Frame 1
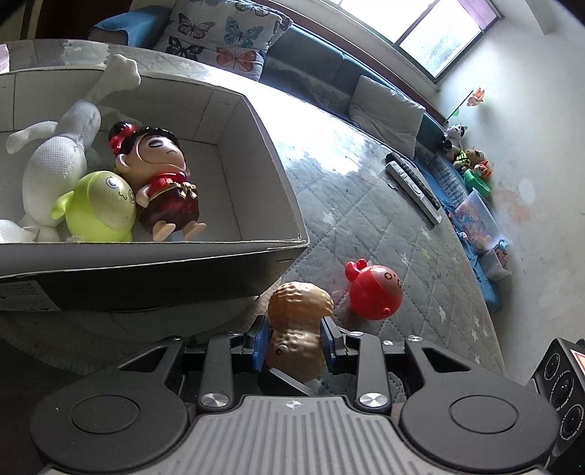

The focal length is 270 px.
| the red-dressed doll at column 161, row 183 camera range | 153 millimetres |
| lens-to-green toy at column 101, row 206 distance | 119 millimetres |
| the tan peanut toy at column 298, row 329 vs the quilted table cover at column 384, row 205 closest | The tan peanut toy |
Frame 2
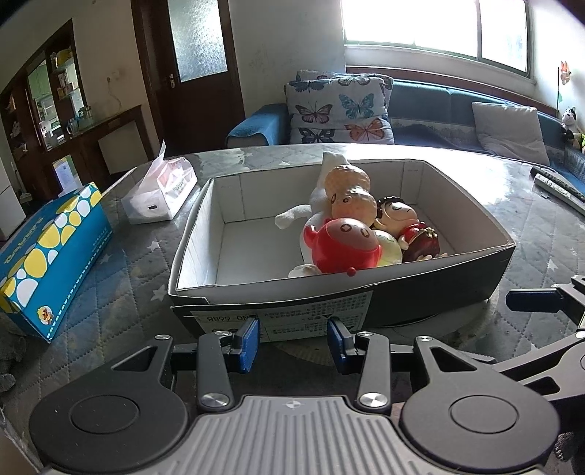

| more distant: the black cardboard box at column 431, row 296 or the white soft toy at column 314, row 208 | The white soft toy |
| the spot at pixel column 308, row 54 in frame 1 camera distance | 1369 millimetres |
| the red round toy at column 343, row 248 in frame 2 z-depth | 171 millimetres |
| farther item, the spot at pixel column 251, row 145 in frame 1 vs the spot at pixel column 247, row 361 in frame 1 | The spot at pixel column 251, row 145 in frame 1 |
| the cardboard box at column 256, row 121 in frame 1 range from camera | 215 millimetres |
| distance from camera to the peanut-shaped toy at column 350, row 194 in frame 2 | 226 millimetres |
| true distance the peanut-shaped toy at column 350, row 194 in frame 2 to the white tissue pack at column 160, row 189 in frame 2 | 271 millimetres |
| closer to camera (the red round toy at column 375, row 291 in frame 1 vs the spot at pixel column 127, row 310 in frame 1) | The spot at pixel column 127, row 310 in frame 1 |
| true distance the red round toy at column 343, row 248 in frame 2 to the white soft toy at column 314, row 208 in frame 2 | 102 millimetres |
